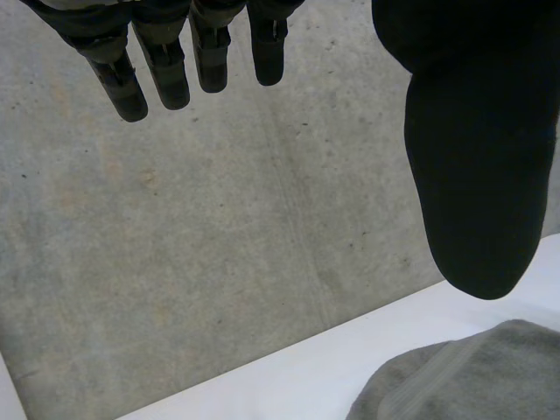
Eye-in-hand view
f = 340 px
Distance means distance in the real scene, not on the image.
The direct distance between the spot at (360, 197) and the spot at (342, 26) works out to 362 millimeters.
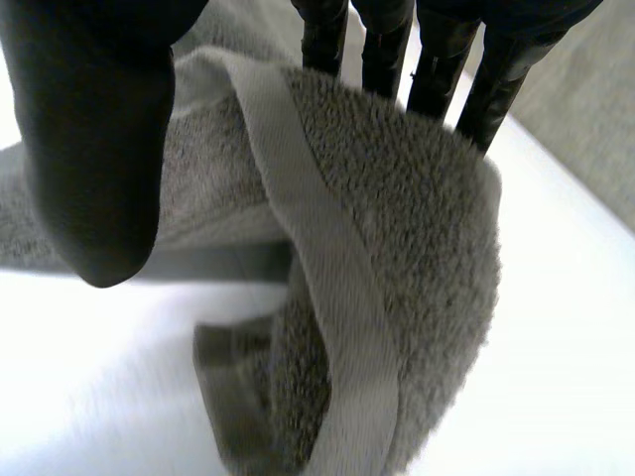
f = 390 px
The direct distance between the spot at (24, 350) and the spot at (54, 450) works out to 66 millimeters.
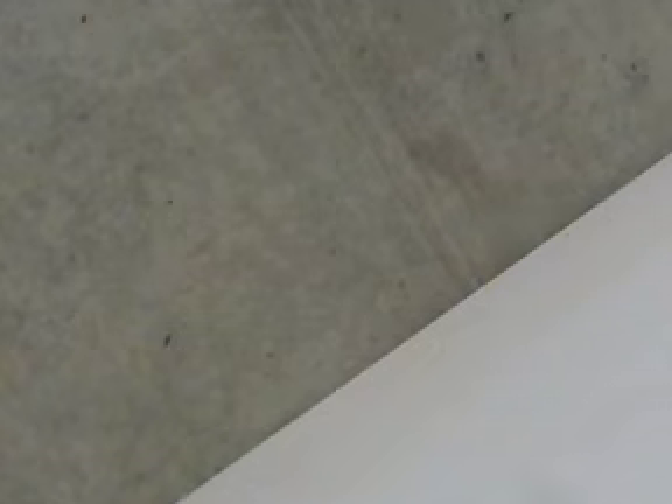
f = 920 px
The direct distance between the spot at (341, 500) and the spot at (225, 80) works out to 299 millimeters.
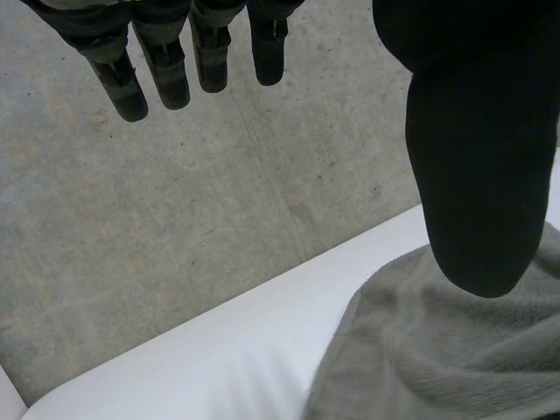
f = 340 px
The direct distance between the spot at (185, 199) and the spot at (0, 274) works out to 331 millimeters.
